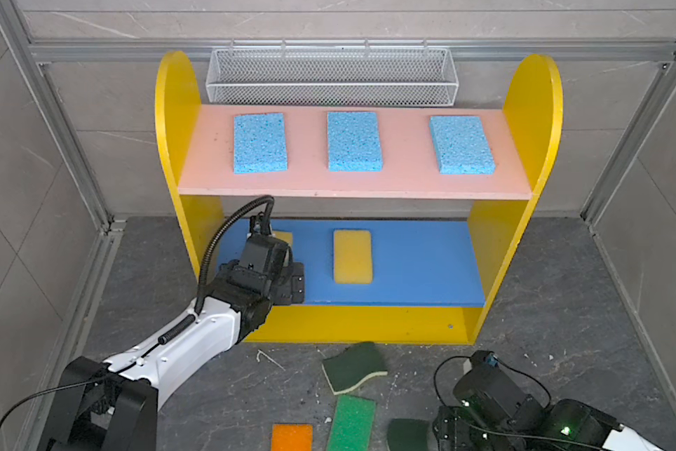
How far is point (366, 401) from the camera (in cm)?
91.8
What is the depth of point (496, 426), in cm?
60.7
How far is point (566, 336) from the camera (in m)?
1.030
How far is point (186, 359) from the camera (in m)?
0.552
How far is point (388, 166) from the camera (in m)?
0.730
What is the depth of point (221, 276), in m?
0.854
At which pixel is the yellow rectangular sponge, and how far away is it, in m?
(353, 252), 0.949 m
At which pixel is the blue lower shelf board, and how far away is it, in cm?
(414, 262), 94.7 cm
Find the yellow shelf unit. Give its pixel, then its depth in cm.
(403, 229), 99.0 cm
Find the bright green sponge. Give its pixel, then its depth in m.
(348, 439), 0.871 m
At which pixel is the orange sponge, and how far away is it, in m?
(290, 449), 0.862 m
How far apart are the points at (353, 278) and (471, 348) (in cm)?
28.8
